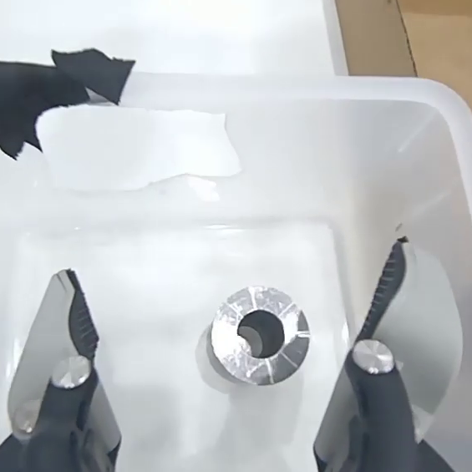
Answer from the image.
width across the silver metal cylinder near column 256, row 337	0.038 meters.
distance camera to the silver metal cylinder near column 256, row 337	0.160 meters.
